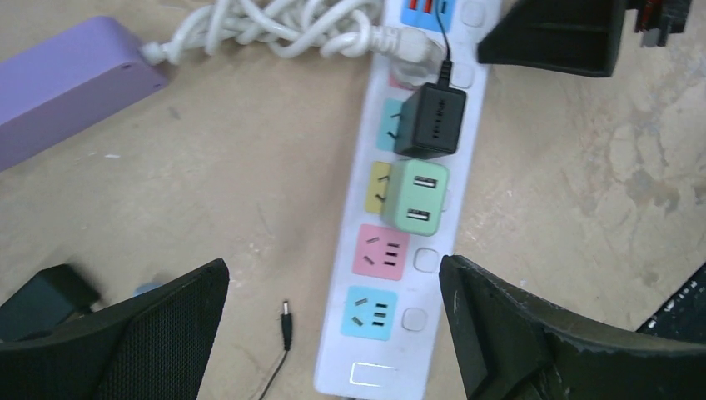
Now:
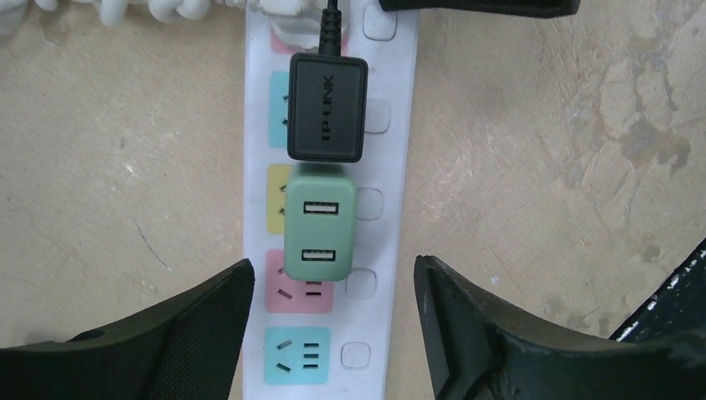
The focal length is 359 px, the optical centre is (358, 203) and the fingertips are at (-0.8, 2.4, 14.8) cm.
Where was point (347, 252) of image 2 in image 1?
[437, 215]
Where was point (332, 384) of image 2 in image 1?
[392, 342]
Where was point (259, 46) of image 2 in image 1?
[381, 80]
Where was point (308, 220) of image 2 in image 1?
[415, 189]
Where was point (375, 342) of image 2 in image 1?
[431, 310]
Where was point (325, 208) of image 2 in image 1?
[426, 183]
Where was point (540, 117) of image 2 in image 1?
[564, 158]
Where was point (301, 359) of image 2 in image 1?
[372, 316]
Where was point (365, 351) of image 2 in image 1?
[423, 317]
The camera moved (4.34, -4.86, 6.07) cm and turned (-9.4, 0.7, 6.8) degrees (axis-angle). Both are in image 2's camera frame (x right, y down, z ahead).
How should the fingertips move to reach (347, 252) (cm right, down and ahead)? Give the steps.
In image 1: (437, 215)
Lens distortion: small
Corrected for the turn = (437, 215) rotated by (9.4, -0.7, -6.8) degrees = (431, 147)
Parallax in y = 147 - 252 = -105 px
Pixels from centre = 147 - 203 = -56 px
Depth = (focal length × move down - pixels from centre × move ahead) / parallax = (359 × (-4.86) - (-56) × 6.07) / (-105) = (-1744.74 - (-339.92)) / (-105) = -1404.82 / (-105) = 13.4 cm
Right of the camera = (x - centre x) × depth / focal length = (347 - 358) × 13.4 / 359 = -0.4 cm
Down from the camera = (y - centre y) × depth / focal length = (252 - 203) × 13.4 / 359 = 1.8 cm
From the fingertips = (right, down, depth) - fingertips = (-0.4, 1.8, 13.4) - (-0.8, 2.4, 14.8) = (0.4, -0.6, -1.4) cm
Between the fingers? maybe
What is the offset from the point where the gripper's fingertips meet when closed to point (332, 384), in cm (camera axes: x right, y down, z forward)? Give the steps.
In image 1: (392, 342)
Lens distortion: small
Corrected for the turn = (392, 342) rotated by (9.4, -0.7, -6.8) degrees = (398, 273)
Parallax in y = 273 - 384 = -111 px
Pixels from centre = 273 - 203 = 70 px
Depth = (focal length × move down - pixels from centre × move ahead) / parallax = (359 × (-4.86) - 70 × 6.07) / (-111) = (-1744.74 - 424.9) / (-111) = -2169.64 / (-111) = 19.5 cm
Right of the camera = (x - centre x) × depth / focal length = (332 - 358) × 19.5 / 359 = -1.4 cm
Down from the camera = (y - centre y) × depth / focal length = (384 - 203) × 19.5 / 359 = 9.8 cm
From the fingertips = (right, down, depth) - fingertips = (-1.4, 9.8, 19.5) - (-0.8, 2.4, 14.8) = (-0.6, 7.4, 4.7) cm
Between the fingers? no
